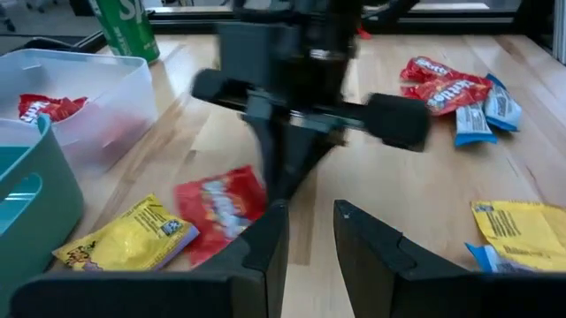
Depth to the yellow packet at (128, 238), please.
0.195m.
What depth would a depth sensor at the camera report for the point at (416, 63)?
0.372m.
The point at (416, 63) from the yellow packet at (128, 238), distance?
0.377m.
Okay, the point at (471, 169) versus the point at (2, 115): which one's closer to the camera?
The point at (471, 169).
I'd like to know how much farther the point at (493, 26) is than the point at (460, 135) from where the camera is.
0.197m.
